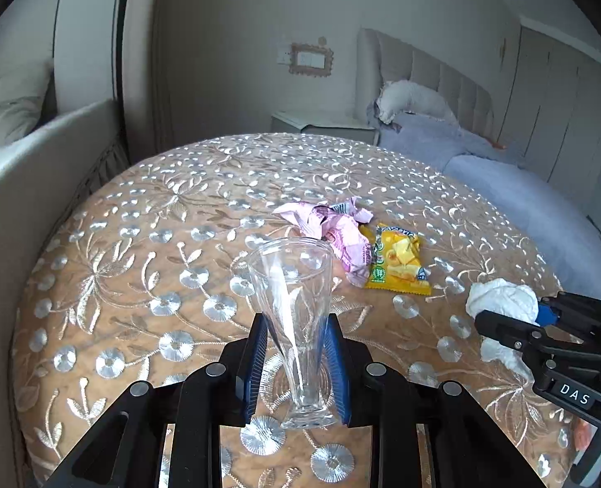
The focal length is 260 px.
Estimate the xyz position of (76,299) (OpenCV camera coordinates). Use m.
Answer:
(-0.192, 0.044, 0.153)

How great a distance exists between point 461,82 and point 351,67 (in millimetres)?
1156

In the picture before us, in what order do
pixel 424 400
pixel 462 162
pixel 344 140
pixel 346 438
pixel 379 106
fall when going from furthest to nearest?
pixel 379 106
pixel 462 162
pixel 344 140
pixel 346 438
pixel 424 400

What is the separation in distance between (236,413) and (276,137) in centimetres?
54.0

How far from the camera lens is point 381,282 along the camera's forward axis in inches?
7.96

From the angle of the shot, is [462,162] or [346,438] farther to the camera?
[462,162]

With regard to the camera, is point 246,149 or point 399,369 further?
point 246,149

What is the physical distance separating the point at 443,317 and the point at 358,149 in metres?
0.425

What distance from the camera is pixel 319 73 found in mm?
1235

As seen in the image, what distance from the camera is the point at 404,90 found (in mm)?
1196

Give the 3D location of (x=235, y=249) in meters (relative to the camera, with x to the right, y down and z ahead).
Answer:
(-0.059, 0.005, 0.226)

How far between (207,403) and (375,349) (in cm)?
13.6

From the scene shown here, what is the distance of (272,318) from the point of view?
102 millimetres

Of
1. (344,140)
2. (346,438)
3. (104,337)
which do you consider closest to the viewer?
(346,438)

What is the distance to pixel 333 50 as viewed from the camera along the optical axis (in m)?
1.163

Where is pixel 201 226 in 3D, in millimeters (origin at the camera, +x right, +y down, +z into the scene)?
(-101, -19, 246)

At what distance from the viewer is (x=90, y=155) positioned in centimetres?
39.6

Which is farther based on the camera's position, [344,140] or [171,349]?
[344,140]

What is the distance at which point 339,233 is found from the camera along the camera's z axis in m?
0.218

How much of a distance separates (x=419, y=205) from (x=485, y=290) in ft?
0.766

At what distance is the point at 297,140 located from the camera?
51.6cm

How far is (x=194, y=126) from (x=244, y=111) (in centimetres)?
27.8

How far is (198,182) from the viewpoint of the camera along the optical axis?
1.059 ft
